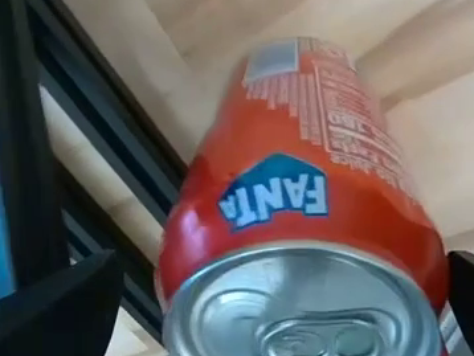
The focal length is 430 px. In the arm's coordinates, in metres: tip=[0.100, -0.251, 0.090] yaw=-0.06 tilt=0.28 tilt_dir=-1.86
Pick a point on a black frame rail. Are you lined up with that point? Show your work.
Black frame rail: at (19, 150)
Spot straight below the gripper: (286, 268)
Offset right in the image ≈ -0.078 m
Offset up in the image ≈ 0.017 m
Image right, in the arm's axes = (cos(yaw), sin(yaw)) = (cos(-0.06), sin(-0.06)) = (0.998, -0.060)
Image up, in the arm's axes = (-sin(yaw), cos(yaw)) = (0.060, 0.998)
Move = offset right · image right + offset up · image up = -0.078 · (0.998, -0.060) + 0.017 · (0.060, 0.998) = (-0.077, 0.022) m
Target = tip + move = (0.100, -0.251) + (-0.077, 0.022) = (0.023, -0.229) m
Length of the move = √((-0.077)² + 0.022²) = 0.080 m
Lined up (within 0.02 m)? 0.080 ≥ 0.02, so no
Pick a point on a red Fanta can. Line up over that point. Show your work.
Red Fanta can: at (303, 256)
Spot straight below the gripper: (286, 268)
Offset right in the image ≈ 0.003 m
Offset up in the image ≈ 0.024 m
Image right, in the arm's axes = (cos(yaw), sin(yaw)) = (cos(-0.06), sin(-0.06)) = (0.998, -0.060)
Image up, in the arm's axes = (-sin(yaw), cos(yaw)) = (0.060, 0.998)
Move = offset right · image right + offset up · image up = 0.003 · (0.998, -0.060) + 0.024 · (0.060, 0.998) = (0.004, 0.024) m
Target = tip + move = (0.100, -0.251) + (0.004, 0.024) = (0.104, -0.227) m
Length of the move = √(0.004² + 0.024²) = 0.024 m
Already lined up (within 0.02 m)? 0.024 ≥ 0.02, so no
